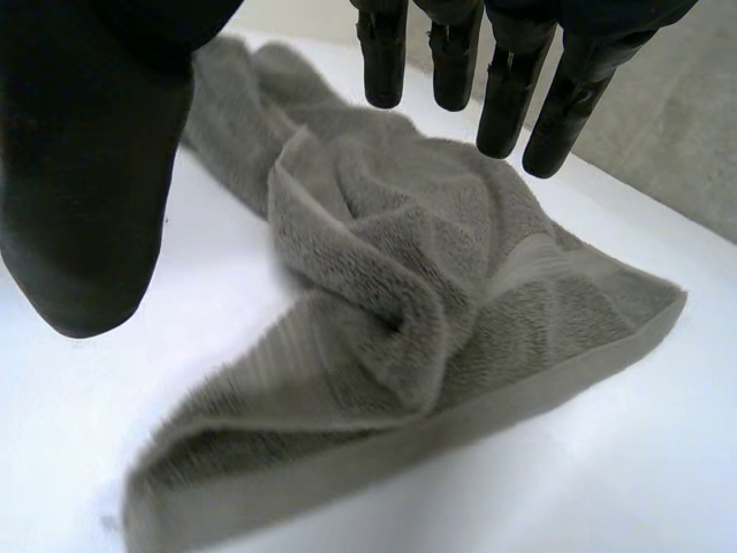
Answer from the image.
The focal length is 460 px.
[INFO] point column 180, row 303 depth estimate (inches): 9
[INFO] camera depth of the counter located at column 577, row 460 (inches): 9
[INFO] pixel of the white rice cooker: white rice cooker not visible
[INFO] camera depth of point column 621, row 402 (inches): 10
